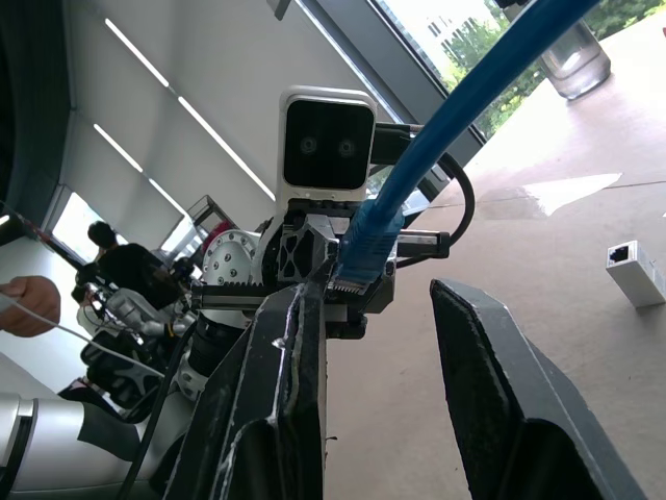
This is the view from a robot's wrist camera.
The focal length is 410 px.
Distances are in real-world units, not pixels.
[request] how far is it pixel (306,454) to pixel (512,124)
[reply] 0.727 meters.
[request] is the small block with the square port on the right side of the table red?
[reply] no, it's white/light grey
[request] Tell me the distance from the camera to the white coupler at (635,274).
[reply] 0.232 meters.
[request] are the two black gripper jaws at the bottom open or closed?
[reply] open
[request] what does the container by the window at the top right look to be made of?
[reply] clear glass or plastic
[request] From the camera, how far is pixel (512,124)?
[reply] 0.675 meters.
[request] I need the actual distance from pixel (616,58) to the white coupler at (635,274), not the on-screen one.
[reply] 0.494 meters.
